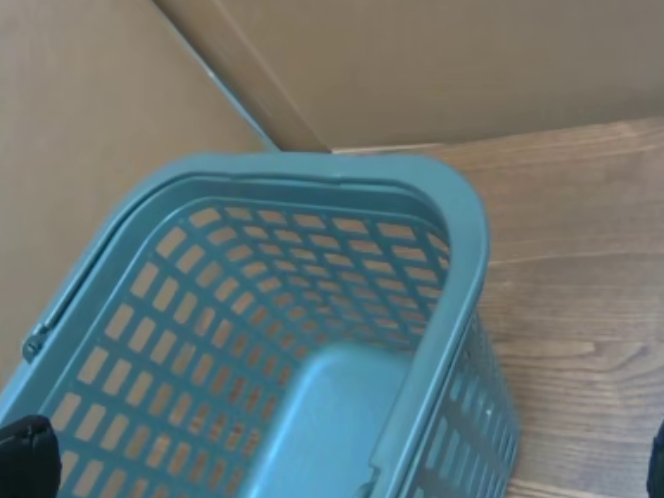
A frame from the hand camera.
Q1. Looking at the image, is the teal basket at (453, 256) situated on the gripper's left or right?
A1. I'd say right.

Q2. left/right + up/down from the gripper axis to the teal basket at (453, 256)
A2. Move the gripper 5.1 cm right and 4.3 cm down.

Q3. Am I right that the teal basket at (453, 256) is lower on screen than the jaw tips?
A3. No.

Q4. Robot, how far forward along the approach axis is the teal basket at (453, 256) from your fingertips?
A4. 15.5 cm forward.

